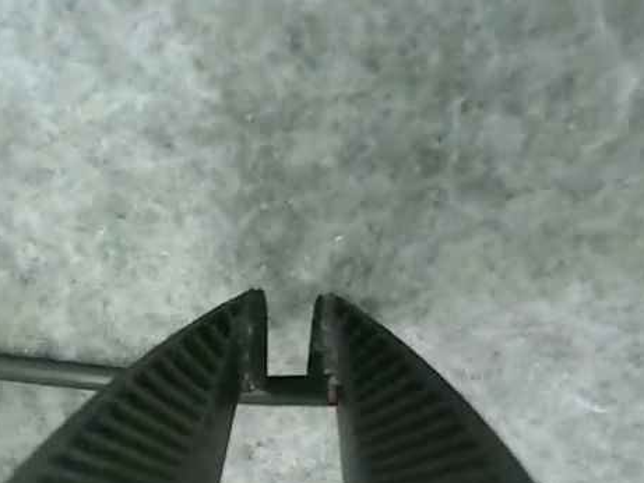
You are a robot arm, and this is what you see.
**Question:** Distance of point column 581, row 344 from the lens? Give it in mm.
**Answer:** 125 millimeters

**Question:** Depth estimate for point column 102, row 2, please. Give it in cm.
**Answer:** 11.6 centimeters

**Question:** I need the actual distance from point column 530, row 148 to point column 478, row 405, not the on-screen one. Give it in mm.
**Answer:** 54 millimeters

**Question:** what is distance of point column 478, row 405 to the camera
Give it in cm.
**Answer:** 13.4 centimeters

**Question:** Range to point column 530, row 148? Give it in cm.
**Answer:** 11.3 centimeters

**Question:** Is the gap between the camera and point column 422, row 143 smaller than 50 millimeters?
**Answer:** no

